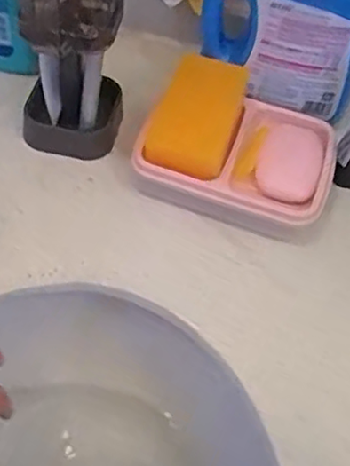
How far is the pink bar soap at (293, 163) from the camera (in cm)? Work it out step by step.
Edges: (289, 124), (289, 204)
Physical size ≈ 6.6 cm
Size in pixels = 204 − 124 = 80 px
Focal length ≈ 620 px
Depth = focal length × physical size / size in pixels = 620 × 6.6 / 80 = 51.1 cm
